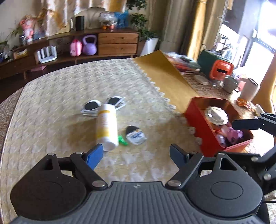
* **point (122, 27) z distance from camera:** 154.1 centimetres
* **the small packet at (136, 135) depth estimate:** 28.9 centimetres
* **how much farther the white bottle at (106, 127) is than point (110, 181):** 3.9 centimetres
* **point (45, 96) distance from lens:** 36.2 centimetres
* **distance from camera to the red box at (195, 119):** 32.5 centimetres
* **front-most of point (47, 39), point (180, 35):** point (47, 39)
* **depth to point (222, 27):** 117.0 centimetres
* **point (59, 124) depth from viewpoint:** 29.7 centimetres
